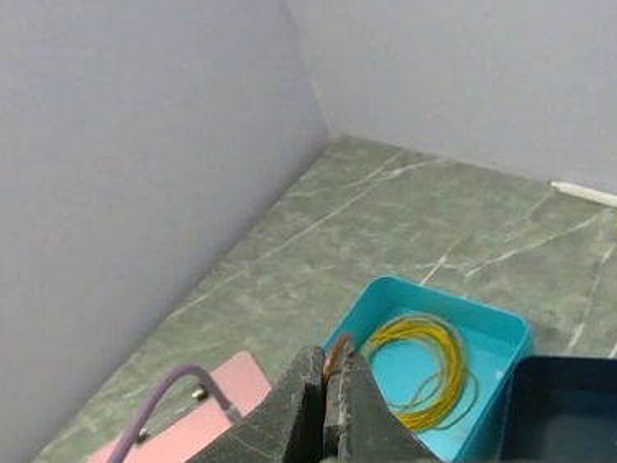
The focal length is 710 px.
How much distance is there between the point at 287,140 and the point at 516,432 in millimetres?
555

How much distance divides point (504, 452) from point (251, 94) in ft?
1.879

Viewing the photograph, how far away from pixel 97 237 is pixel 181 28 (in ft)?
0.853

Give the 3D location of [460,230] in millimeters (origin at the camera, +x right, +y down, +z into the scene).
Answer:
(179, 0, 829)

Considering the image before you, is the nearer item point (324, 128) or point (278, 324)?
point (278, 324)

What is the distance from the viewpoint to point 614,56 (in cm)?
66.5

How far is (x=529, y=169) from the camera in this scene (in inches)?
33.21

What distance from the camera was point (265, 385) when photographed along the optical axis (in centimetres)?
77.2

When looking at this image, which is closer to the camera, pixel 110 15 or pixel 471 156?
pixel 110 15

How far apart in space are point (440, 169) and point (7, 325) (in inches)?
21.38

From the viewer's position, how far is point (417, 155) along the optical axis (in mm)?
956

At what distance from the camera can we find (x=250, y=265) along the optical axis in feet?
3.029

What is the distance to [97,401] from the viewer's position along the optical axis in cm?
85.2

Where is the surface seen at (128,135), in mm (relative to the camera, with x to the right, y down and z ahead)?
(-203, -108, 838)

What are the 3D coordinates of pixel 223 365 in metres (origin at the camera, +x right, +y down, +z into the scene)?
(-0.095, 0.154, 0.817)

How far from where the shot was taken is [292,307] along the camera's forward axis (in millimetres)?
841

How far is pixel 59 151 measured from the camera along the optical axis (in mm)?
782

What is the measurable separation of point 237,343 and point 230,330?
0.95 inches

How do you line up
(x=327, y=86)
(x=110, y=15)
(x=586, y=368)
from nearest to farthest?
(x=586, y=368), (x=110, y=15), (x=327, y=86)

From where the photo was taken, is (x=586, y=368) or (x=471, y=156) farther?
(x=471, y=156)

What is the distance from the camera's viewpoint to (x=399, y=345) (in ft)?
2.431

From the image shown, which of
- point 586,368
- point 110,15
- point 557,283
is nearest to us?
point 586,368

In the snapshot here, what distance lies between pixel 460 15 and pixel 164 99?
0.352 metres
